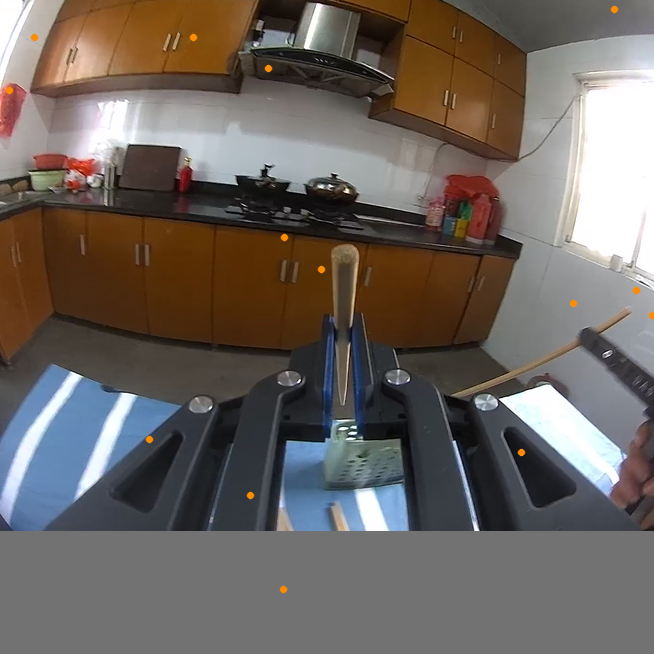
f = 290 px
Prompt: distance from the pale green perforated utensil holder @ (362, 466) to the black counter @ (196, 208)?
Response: 136 cm

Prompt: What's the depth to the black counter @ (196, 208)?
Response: 133 cm

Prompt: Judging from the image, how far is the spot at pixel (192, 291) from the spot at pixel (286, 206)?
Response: 69 cm

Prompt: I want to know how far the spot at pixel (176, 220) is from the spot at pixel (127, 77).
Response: 99 cm

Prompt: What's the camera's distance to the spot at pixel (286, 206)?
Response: 155 cm

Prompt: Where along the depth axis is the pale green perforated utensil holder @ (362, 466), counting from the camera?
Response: 30 cm

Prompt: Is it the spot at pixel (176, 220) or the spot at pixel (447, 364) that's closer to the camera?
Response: the spot at pixel (176, 220)

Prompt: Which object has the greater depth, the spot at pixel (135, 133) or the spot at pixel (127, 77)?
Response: the spot at pixel (135, 133)

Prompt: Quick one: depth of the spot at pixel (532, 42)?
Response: 123 cm

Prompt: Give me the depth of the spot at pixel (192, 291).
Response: 134 cm

